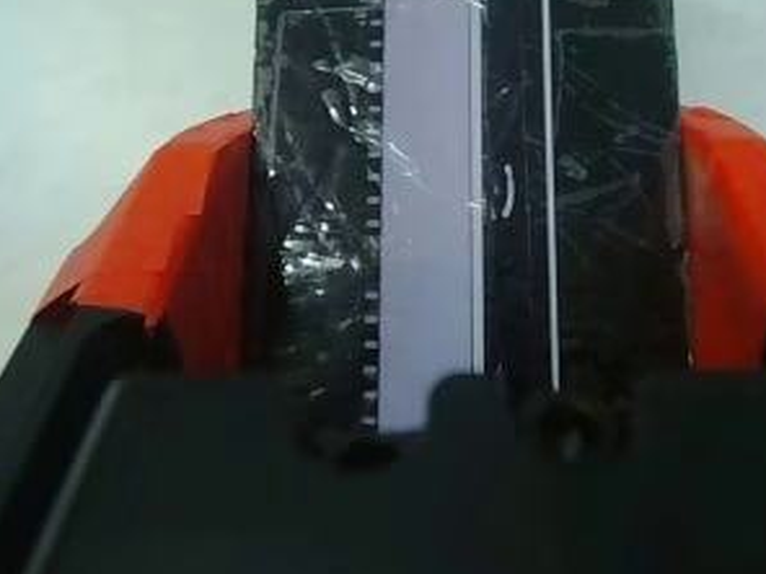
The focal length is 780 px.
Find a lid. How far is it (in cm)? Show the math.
Pixel: (467, 19)
Opposite edges: (255, 108), (677, 104)
Size in pixels = √((677 − 255)² + (108 − 104)²) = 422 px
Actual size ≈ 6.2 cm
Distance = focal length × actual size / size in pixels = 780 × 6.2 / 422 = 11.5 cm
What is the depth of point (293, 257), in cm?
10.9
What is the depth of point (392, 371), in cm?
10.4
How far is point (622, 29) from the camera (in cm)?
11.6
